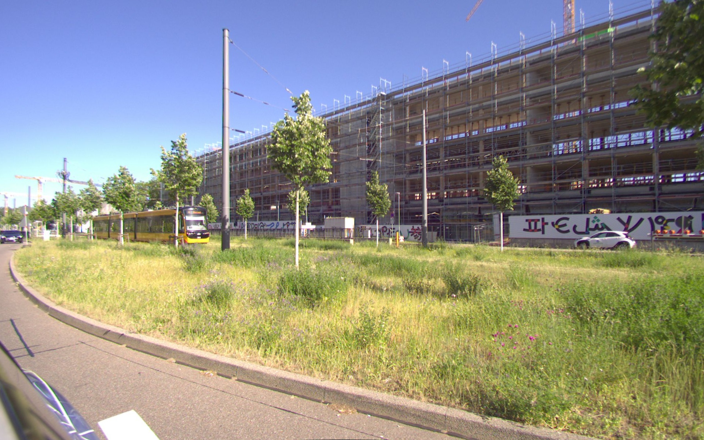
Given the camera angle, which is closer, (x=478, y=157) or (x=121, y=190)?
(x=121, y=190)

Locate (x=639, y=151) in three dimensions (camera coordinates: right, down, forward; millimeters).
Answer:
(25761, -5740, 32178)

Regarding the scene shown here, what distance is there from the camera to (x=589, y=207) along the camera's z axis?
119ft

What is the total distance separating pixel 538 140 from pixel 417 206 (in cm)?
1645

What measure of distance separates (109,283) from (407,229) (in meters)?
40.6

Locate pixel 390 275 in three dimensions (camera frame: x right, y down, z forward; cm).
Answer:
(133, 170, 1116)

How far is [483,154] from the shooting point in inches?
1679

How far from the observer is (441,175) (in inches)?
1803

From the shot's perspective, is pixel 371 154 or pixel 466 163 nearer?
pixel 466 163

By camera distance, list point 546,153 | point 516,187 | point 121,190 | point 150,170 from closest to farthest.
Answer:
point 150,170 < point 516,187 < point 121,190 < point 546,153

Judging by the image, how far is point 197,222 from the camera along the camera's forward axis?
1304 inches

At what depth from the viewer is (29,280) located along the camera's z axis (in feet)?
30.6

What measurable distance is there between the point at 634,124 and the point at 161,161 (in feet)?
143

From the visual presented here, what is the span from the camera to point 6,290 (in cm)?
853

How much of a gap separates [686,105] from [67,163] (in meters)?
54.7

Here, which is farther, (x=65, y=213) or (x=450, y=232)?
(x=450, y=232)

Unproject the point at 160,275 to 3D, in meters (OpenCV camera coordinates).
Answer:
(-4.42, 1.31, 8.71)

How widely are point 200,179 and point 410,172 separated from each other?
3684 centimetres

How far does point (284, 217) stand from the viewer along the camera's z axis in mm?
71006

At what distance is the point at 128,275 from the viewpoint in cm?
897

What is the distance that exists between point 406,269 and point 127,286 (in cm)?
754

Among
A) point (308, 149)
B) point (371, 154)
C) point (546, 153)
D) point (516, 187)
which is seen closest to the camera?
point (308, 149)

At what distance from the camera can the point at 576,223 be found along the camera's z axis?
1219 inches
